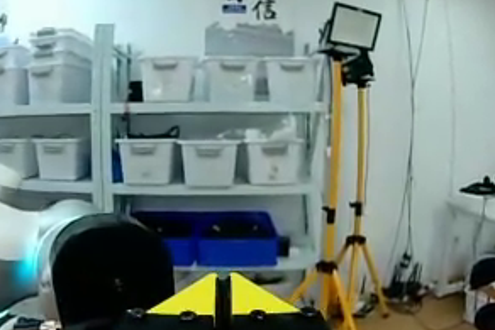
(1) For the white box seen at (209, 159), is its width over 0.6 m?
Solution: Nope
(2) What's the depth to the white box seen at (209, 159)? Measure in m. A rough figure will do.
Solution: 1.7 m
